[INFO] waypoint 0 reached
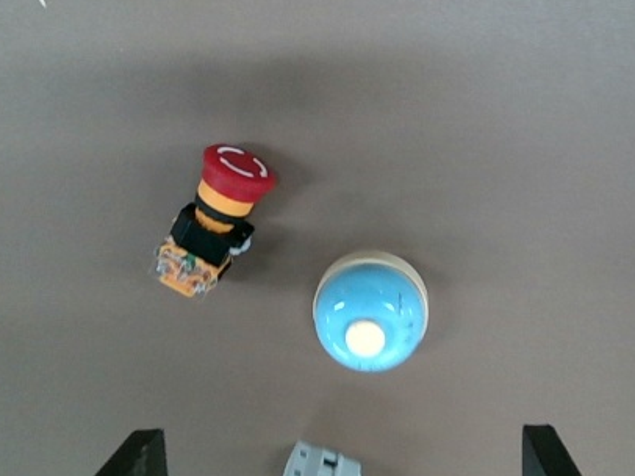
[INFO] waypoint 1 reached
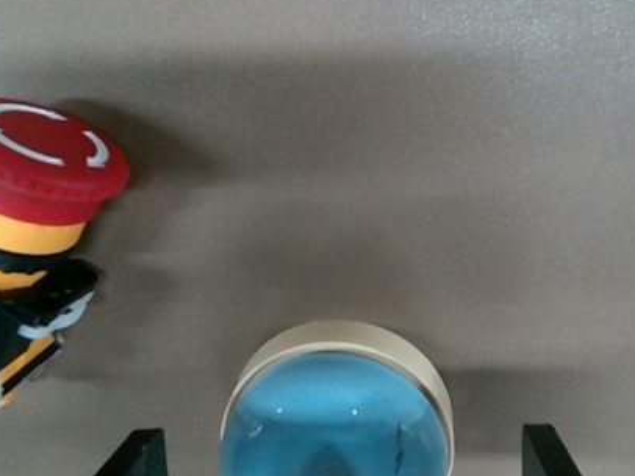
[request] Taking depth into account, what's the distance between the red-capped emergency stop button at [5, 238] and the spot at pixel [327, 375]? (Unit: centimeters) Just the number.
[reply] 7.8
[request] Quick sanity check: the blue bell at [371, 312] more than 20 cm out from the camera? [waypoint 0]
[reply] yes
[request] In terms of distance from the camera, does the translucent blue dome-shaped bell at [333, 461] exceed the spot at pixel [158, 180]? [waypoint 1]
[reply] no
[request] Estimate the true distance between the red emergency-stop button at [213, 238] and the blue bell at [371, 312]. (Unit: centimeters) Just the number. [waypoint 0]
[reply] 8.9
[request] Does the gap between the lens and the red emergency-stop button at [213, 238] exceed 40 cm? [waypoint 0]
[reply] no
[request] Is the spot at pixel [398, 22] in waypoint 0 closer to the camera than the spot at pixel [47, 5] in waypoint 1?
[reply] no
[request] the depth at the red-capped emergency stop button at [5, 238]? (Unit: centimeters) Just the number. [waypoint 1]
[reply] 14.1
